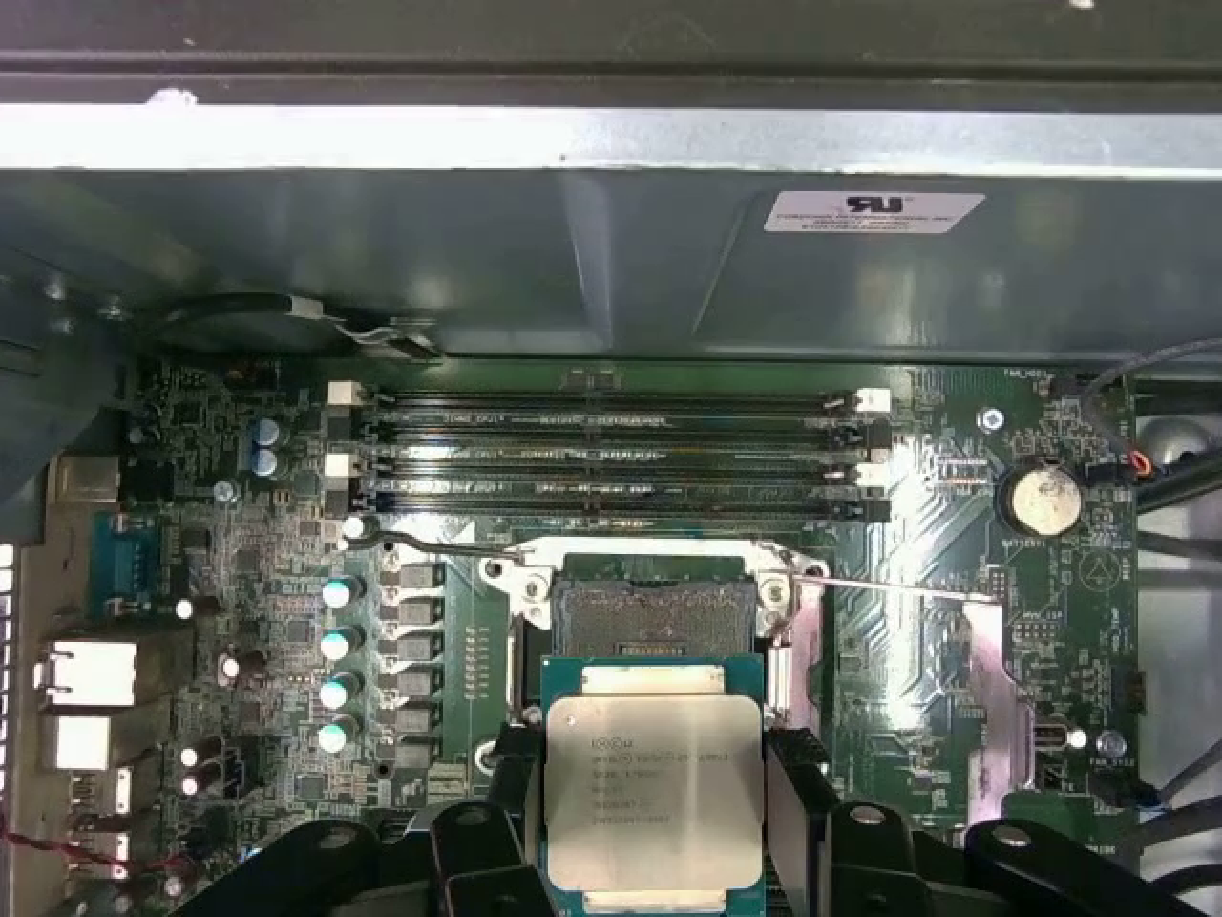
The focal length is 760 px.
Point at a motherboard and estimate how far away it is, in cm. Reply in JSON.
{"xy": [948, 635], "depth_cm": 22.4}
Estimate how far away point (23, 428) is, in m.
0.166
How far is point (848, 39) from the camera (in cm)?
7.7
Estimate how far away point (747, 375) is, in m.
0.226
